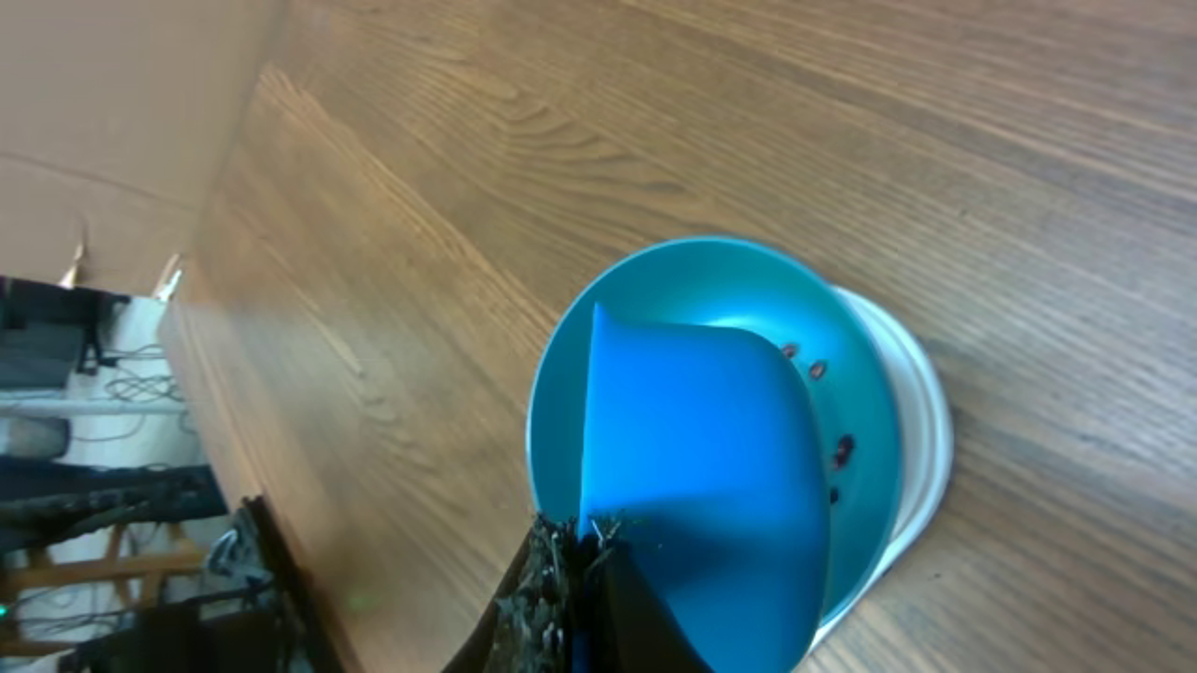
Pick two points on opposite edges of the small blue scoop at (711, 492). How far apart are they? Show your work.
Actual span ≈ 4.6 cm
Opposite edges: (582, 483), (826, 500)
Apparent span = √((826 - 582)² + (500 - 483)²) = 245 px
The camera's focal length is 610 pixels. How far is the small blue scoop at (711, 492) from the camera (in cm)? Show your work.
Distance = focal length × actual span / apparent span = 610 × 4.6 / 245 = 11.5 cm
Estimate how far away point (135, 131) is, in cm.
75.6
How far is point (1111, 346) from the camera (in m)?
0.249
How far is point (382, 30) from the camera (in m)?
0.616
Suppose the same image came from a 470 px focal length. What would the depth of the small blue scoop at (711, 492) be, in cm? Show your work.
Distance = focal length × actual span / apparent span = 470 × 4.6 / 245 = 8.8 cm
